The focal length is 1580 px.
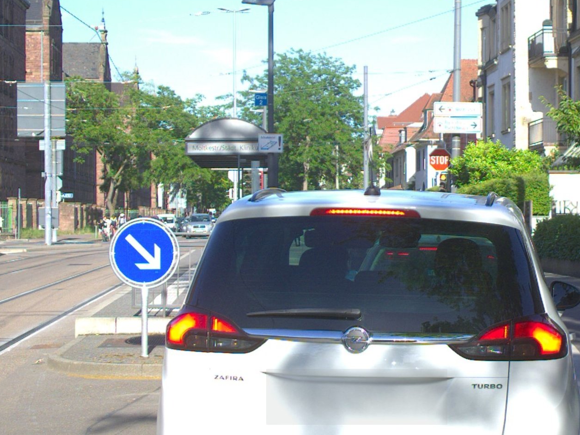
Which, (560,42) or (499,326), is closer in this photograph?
(499,326)

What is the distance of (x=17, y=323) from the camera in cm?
2198

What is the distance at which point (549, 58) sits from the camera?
65.1 m

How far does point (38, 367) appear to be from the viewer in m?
15.2

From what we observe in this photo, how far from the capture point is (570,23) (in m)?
66.0

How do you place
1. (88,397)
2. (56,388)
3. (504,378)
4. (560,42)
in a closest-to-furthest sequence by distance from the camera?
(504,378) → (88,397) → (56,388) → (560,42)

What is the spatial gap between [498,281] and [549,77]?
2419 inches

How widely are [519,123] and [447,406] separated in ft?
212

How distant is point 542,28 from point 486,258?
61588 millimetres

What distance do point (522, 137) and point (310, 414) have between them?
63.0 m

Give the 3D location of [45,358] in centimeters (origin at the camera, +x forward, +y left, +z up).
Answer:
(1640, 252, -144)

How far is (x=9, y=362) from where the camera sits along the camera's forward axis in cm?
1616

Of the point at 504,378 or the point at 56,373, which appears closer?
the point at 504,378

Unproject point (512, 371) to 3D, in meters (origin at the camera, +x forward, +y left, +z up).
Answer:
(6.17, -0.87, -0.60)

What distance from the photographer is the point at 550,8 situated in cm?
6656

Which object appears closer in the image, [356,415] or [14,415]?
[356,415]

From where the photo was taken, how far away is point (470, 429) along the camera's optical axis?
618 cm

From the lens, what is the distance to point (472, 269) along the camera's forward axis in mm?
6289

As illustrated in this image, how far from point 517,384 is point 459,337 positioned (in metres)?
0.29

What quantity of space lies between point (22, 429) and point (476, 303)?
5782 mm

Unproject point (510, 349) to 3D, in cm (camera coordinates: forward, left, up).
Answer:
(625, -88, -52)

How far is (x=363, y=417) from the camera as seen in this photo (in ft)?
20.4

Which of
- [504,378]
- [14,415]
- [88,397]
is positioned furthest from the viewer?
[88,397]
